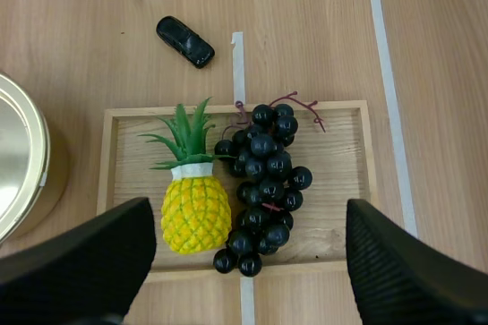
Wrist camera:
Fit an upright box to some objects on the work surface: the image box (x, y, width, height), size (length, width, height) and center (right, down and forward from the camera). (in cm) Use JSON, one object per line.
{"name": "black toy car", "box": [156, 16, 59, 53], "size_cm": [6.6, 2.7, 2.2], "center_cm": [-6.3, -12.8, 37.2]}

